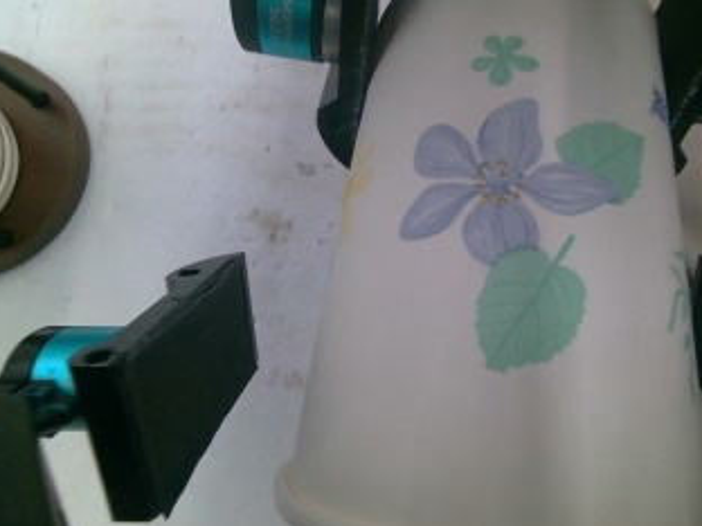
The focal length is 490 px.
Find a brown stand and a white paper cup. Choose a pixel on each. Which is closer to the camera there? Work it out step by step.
Brown stand: pixel (46, 183), depth ≈ 21.2 cm
White paper cup: pixel (509, 315), depth ≈ 5.4 cm
Depths: 5.4 < 21.2
Closer: white paper cup
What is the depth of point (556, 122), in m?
0.061
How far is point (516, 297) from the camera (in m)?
0.054
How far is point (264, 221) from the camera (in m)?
0.222
